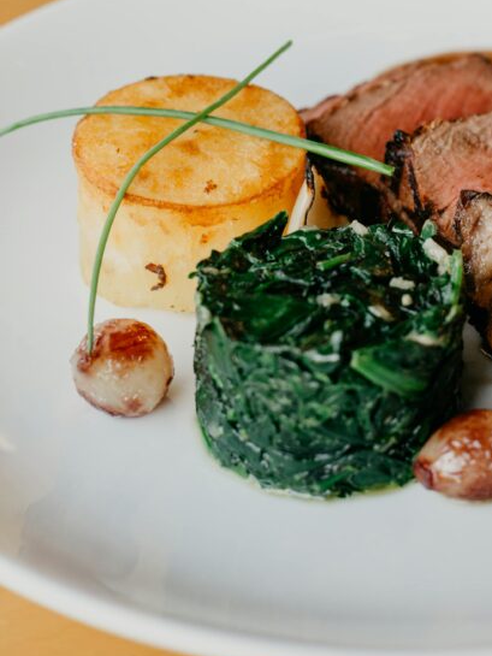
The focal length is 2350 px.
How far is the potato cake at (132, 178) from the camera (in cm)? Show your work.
Edge pixels: (290, 42), (89, 349)
Actual size ≈ 7.1 cm
Apparent size = √((290 - 89)² + (349 - 42)²) = 367 px
Depth = focal length · actual size / apparent size = 2350 · 7.1 / 367 = 45.5 cm
